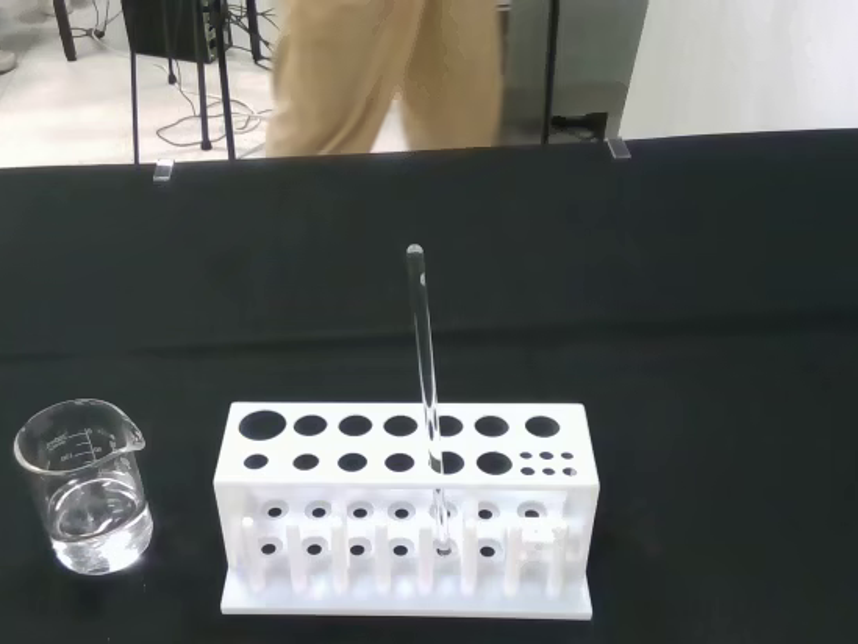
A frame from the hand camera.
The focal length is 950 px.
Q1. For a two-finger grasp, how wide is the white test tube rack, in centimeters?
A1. Approx. 13.2 cm

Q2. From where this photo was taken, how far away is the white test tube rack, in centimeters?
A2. Approx. 56.8 cm

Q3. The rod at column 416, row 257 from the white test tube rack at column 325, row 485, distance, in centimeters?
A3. Approx. 16.9 cm

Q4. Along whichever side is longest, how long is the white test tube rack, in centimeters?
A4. Approx. 22.7 cm

